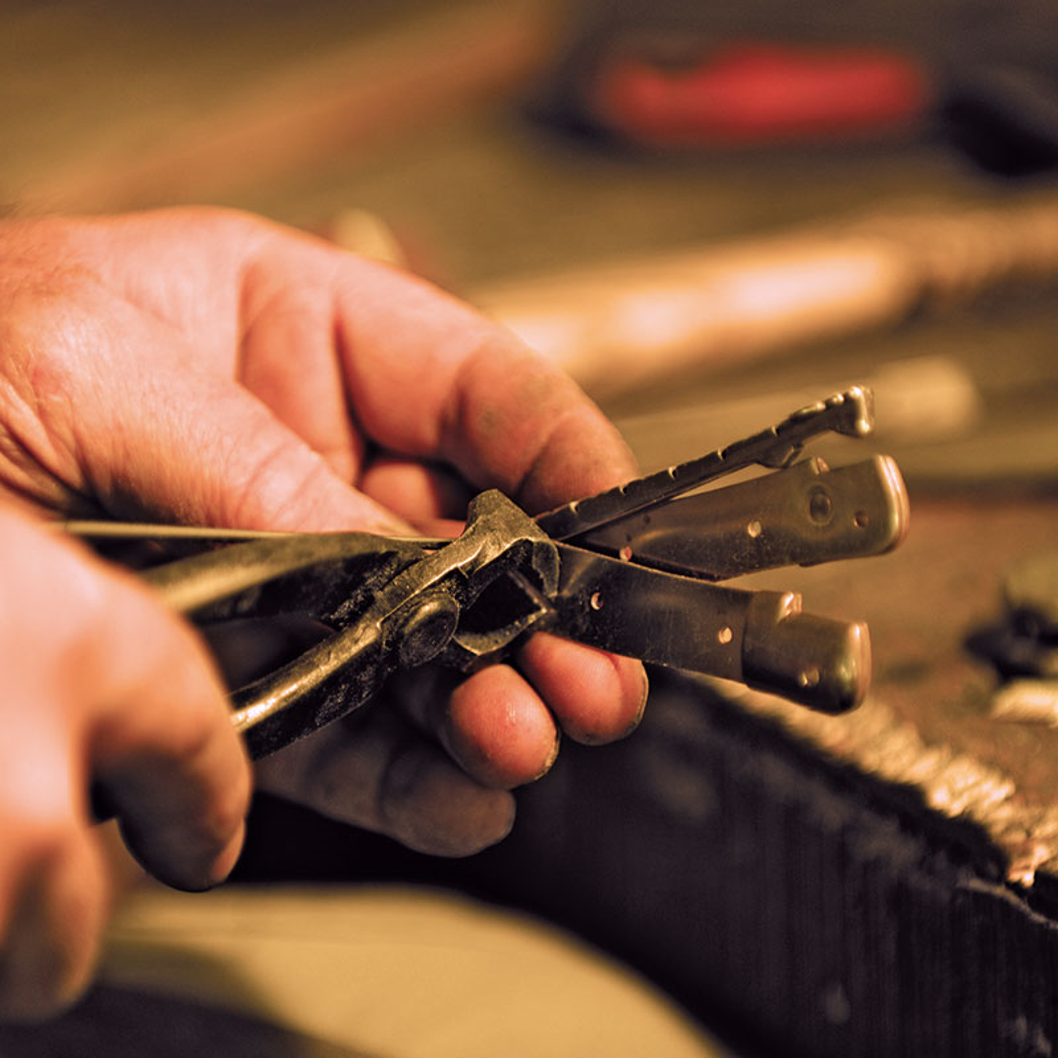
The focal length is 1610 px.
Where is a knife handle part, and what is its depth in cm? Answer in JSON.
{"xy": [767, 523], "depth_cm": 27.1}
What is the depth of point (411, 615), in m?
0.265
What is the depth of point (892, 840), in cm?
30.9
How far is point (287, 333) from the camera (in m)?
0.351
